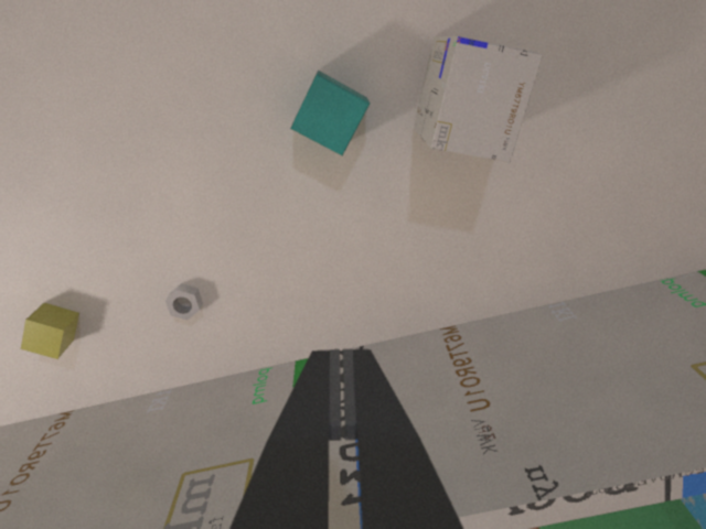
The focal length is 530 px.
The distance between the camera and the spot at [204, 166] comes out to 41.4 centimetres.
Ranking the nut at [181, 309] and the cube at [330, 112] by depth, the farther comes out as the nut.
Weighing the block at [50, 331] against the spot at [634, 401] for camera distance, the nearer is the spot at [634, 401].
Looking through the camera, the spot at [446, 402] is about 38.9 centimetres away.
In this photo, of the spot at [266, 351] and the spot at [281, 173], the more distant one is the spot at [266, 351].
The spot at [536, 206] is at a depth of 43.7 centimetres.
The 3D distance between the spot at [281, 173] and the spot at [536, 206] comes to 21.2 centimetres.
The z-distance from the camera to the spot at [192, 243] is 43.9 centimetres.
